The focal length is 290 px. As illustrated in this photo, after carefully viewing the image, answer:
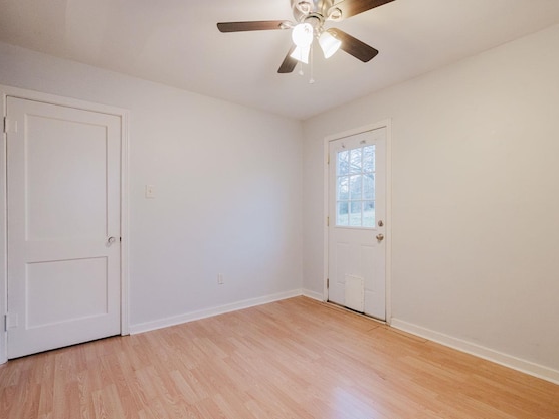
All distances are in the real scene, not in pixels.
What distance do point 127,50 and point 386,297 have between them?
3.29 metres

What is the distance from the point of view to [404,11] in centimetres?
186

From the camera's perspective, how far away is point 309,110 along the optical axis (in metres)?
3.63

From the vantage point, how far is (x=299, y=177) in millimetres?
4011

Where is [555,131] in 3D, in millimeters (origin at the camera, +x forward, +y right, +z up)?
(2081, 1901, 542)

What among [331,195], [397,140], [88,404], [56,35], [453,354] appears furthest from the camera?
[331,195]

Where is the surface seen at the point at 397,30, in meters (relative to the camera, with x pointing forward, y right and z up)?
(2.05, 0.82, 1.26)

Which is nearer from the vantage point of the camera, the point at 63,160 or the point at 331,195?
the point at 63,160

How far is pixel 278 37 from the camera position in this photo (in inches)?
81.8

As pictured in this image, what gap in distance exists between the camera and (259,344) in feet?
8.22

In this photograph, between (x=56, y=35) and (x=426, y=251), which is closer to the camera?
(x=56, y=35)

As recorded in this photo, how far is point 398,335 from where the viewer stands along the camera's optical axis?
9.07ft

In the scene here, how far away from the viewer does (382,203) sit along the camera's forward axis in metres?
3.06

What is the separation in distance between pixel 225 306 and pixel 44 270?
1.77m

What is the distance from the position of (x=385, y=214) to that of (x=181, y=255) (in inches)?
85.5

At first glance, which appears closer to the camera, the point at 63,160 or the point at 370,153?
the point at 63,160

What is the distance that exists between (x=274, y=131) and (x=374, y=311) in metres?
2.47

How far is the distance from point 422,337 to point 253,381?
1.68m

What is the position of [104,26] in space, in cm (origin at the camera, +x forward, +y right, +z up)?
(193, -123, 128)

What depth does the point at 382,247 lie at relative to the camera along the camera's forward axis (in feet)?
10.1

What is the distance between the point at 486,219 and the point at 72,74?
3.64 m

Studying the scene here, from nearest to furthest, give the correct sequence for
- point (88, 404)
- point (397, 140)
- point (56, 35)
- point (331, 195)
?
point (88, 404) < point (56, 35) < point (397, 140) < point (331, 195)

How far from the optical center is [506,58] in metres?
2.28
